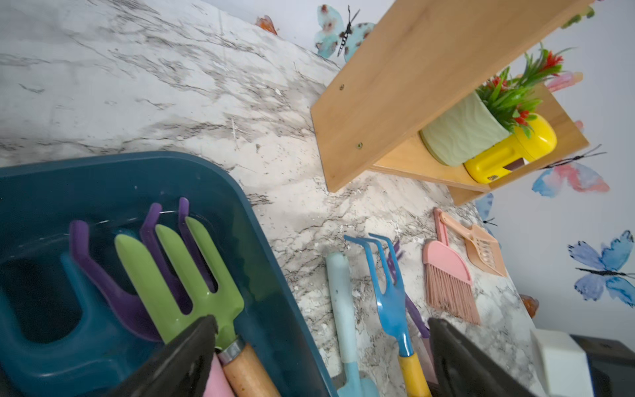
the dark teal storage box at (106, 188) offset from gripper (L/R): 14.5 centimeters to the left
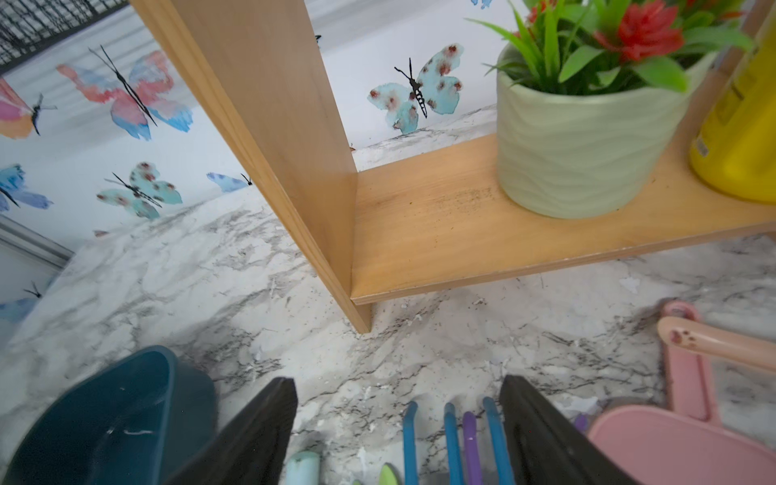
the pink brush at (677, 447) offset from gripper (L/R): 18.0 centimeters to the right
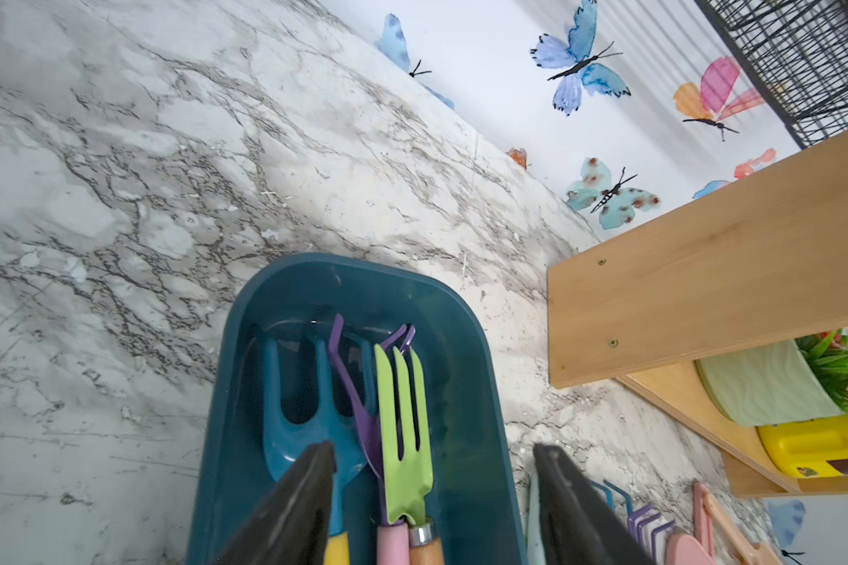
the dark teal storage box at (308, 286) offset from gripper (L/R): 7.6 centimeters to the left
